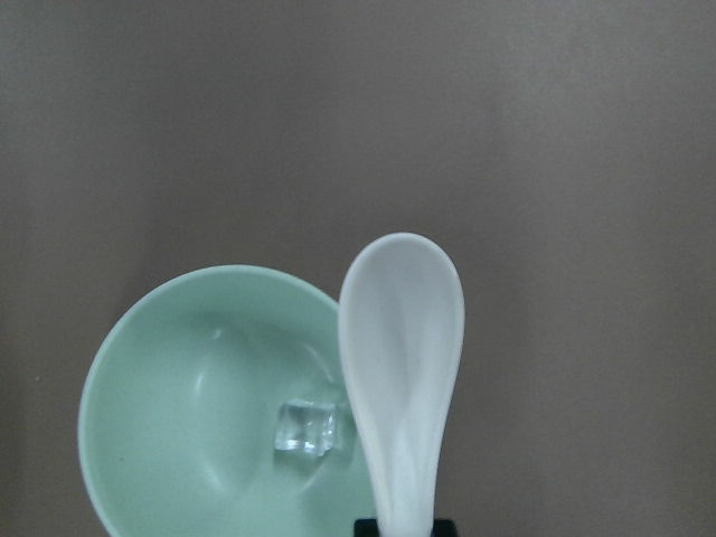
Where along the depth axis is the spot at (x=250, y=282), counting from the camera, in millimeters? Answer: roughly 221 millimeters
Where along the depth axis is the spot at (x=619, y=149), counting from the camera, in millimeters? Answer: roughly 258 millimeters
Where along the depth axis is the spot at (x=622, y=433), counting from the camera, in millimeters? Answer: roughly 243 millimeters
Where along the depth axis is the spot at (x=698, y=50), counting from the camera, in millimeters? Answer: roughly 259 millimeters
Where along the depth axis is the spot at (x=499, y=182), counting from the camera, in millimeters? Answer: roughly 264 millimeters
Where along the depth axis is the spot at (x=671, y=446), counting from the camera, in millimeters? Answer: roughly 239 millimeters
